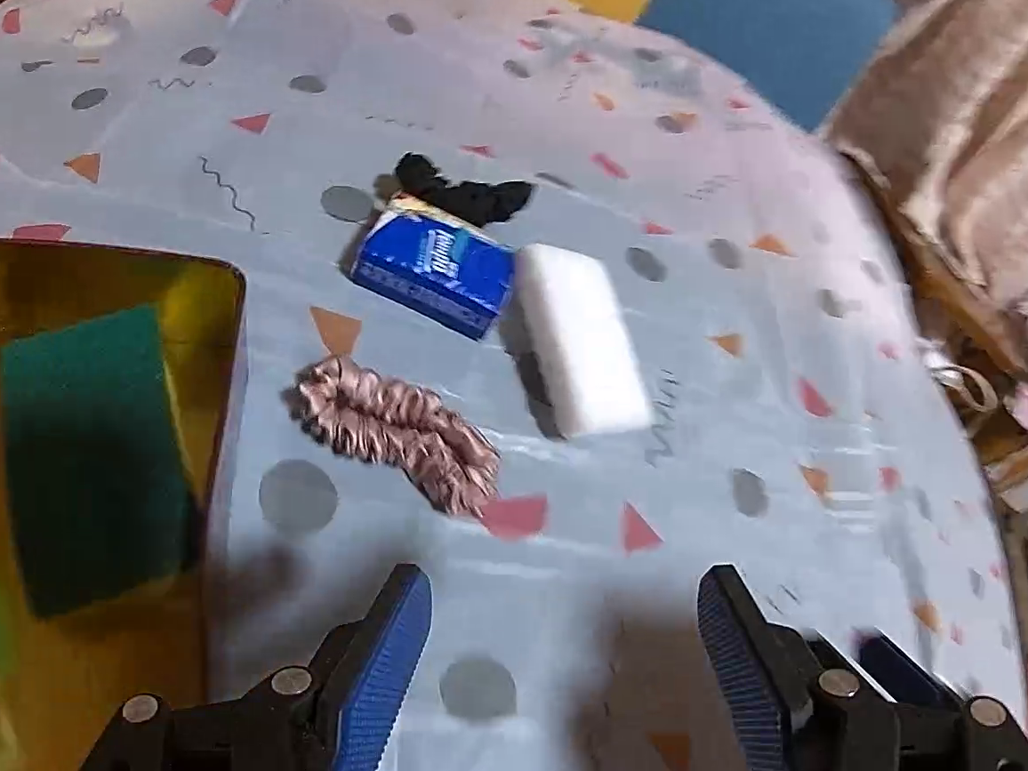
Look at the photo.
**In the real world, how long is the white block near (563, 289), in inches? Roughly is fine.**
About 4 inches, I think.

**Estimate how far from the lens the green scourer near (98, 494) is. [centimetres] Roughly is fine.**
Looks like 12 centimetres.

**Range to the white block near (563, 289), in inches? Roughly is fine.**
Roughly 10 inches.

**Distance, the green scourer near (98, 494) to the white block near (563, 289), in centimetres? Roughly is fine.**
It comes to 21 centimetres.

